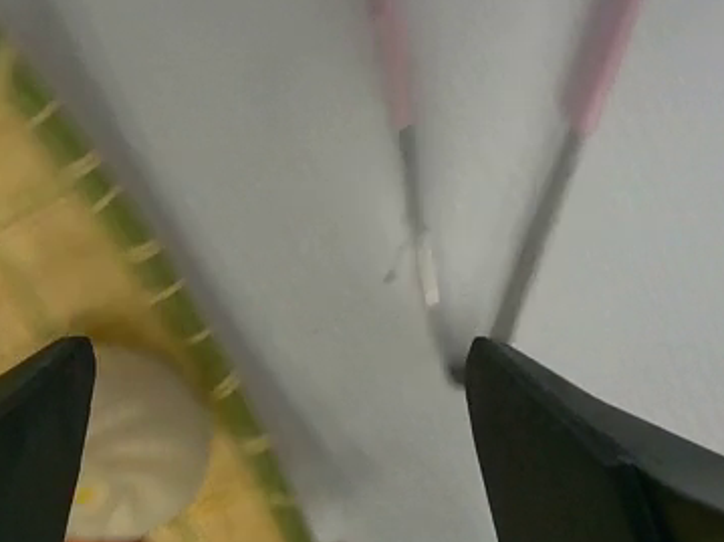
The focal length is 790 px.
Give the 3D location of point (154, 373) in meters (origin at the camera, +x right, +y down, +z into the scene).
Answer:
(-0.060, 0.029, 0.222)

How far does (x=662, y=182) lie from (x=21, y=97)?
0.18 m

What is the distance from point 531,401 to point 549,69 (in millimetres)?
134

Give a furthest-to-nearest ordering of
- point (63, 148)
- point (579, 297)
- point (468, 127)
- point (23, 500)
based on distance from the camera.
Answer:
point (579, 297), point (468, 127), point (63, 148), point (23, 500)

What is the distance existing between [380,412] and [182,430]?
0.07m

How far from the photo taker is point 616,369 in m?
0.26

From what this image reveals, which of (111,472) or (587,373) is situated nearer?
(111,472)

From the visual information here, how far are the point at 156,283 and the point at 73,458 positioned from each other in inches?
3.79

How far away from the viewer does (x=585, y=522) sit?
97mm

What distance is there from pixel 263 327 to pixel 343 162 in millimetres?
57

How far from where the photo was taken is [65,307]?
229mm

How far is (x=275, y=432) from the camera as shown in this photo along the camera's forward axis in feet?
0.85

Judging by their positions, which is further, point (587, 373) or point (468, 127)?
point (587, 373)

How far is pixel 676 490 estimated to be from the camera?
81mm

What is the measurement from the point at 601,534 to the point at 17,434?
76mm

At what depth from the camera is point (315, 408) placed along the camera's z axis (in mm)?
256

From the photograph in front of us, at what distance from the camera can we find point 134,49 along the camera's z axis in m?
0.21

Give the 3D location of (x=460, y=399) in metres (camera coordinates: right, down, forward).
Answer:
(0.031, 0.042, 0.260)

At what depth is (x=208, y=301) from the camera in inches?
9.41

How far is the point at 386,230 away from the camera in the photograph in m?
0.24

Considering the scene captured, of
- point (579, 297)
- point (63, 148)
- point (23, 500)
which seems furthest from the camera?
point (579, 297)

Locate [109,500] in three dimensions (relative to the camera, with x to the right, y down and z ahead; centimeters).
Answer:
(-6.9, 6.3, 21.1)

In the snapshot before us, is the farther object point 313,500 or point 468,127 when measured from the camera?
point 313,500
